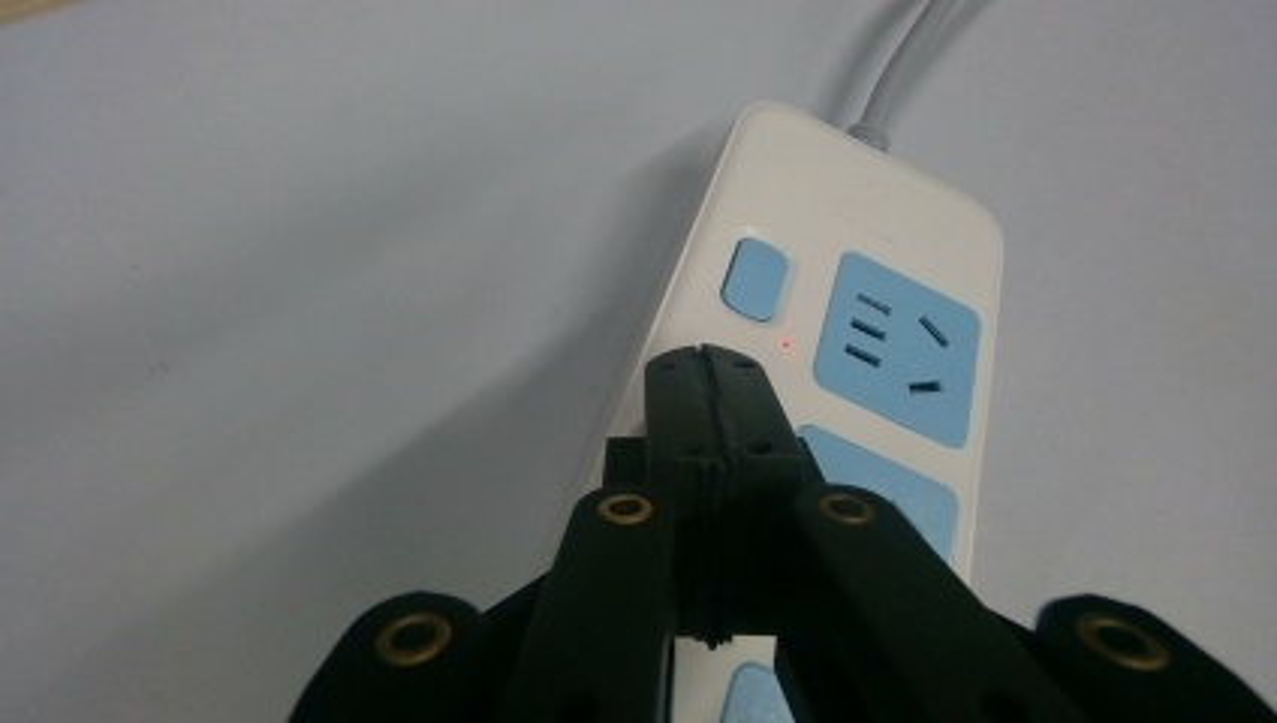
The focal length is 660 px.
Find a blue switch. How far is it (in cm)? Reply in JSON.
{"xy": [757, 281], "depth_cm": 12.9}
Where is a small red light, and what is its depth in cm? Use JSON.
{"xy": [787, 344], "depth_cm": 12.5}
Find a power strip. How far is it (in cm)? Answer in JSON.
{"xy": [784, 167], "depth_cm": 14.3}
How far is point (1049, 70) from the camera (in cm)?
23.6
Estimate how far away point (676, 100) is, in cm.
18.2
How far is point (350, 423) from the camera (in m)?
0.128
